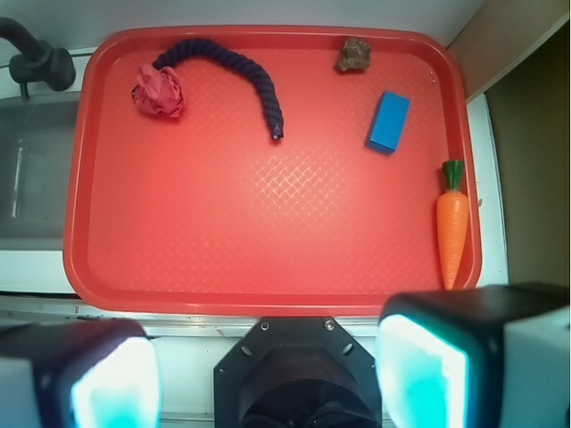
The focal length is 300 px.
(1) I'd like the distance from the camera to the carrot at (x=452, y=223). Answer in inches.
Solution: 11.5 inches.
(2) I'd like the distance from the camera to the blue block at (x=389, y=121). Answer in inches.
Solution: 12.2 inches.
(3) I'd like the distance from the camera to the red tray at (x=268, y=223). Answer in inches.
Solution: 12.2 inches.
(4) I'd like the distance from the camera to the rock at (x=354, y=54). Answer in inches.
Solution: 12.4 inches.
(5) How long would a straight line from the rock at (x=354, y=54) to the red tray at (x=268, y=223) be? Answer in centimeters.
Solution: I get 20.8 centimeters.
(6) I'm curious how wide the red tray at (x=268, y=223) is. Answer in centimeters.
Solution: 42.7 centimeters
